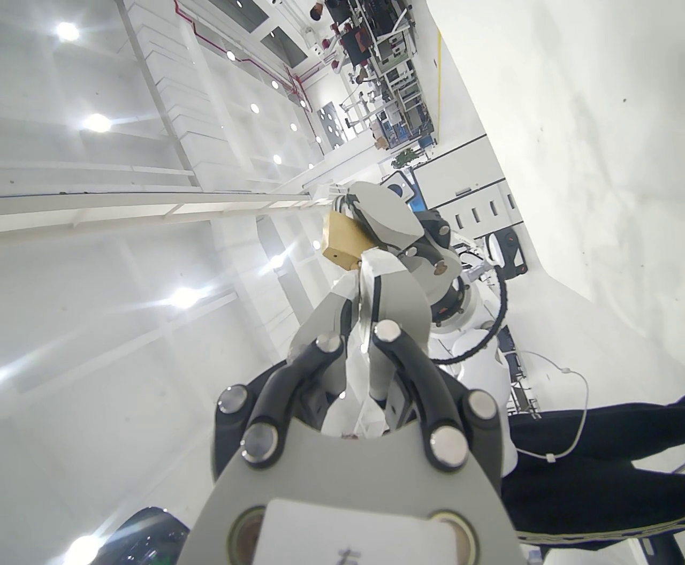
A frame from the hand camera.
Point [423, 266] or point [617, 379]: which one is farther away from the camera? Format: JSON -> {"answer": "point [617, 379]"}
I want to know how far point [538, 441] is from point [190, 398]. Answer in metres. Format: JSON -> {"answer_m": 3.57}
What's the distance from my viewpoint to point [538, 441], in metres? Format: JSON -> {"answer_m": 0.85}
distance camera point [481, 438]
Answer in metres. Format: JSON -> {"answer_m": 0.07}
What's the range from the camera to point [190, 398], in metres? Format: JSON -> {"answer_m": 3.05}
